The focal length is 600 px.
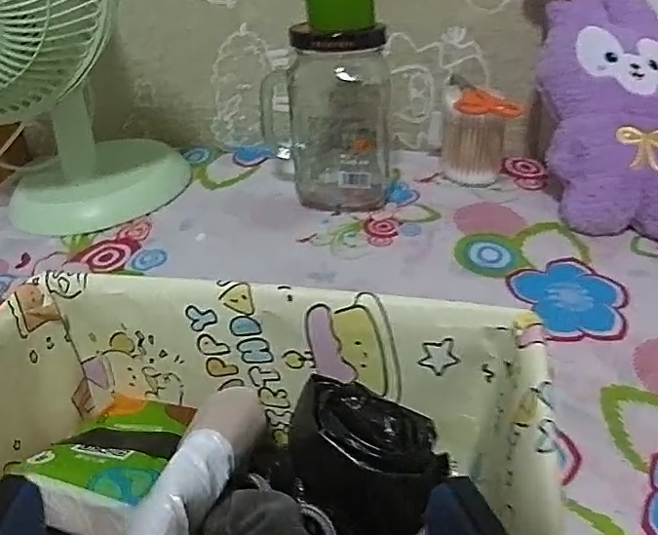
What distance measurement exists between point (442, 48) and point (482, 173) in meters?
0.13

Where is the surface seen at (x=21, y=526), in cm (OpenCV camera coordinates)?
(-5.3, 4.5, 8.8)

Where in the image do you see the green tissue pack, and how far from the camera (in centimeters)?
(101,477), 17.3 centimeters

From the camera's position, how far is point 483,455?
19.7 cm

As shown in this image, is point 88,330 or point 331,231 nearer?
point 88,330

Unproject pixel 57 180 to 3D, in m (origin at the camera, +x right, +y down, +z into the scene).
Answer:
(-0.244, -0.083, 0.503)

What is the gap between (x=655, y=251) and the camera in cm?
41.7

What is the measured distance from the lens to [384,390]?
8.26 inches

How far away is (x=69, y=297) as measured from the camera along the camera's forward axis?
21.9 centimetres

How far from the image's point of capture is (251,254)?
16.61 inches

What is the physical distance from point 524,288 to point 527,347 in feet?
0.67

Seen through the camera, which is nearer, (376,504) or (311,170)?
(376,504)

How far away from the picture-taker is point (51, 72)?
376mm

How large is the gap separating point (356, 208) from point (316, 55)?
0.398ft

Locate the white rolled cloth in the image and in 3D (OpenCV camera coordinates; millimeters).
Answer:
[175,517], at (-40, 67, 147)

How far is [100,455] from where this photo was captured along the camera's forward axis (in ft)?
0.61

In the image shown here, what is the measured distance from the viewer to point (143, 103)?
591mm

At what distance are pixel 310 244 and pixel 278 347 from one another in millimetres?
223

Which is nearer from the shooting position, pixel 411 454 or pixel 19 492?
pixel 19 492

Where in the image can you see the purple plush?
(618,108)
